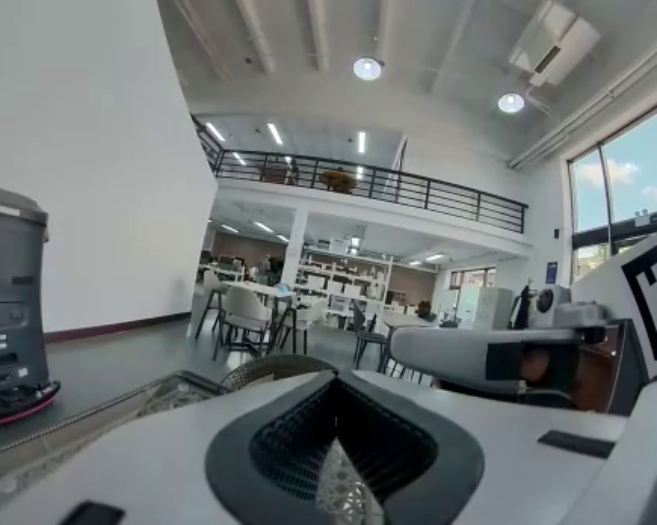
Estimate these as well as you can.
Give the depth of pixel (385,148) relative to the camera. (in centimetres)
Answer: 593.0 cm
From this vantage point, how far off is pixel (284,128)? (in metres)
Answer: 6.067 m
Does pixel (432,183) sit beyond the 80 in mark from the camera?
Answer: yes
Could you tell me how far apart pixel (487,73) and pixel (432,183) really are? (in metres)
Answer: 2.780 m
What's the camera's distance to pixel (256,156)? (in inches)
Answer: 212.0 in
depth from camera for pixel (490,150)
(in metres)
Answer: 4.745 m
